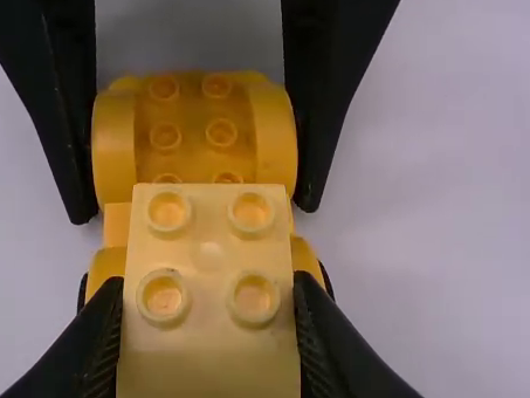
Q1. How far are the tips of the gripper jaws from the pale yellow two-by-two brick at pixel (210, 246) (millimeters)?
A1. 14 millimeters

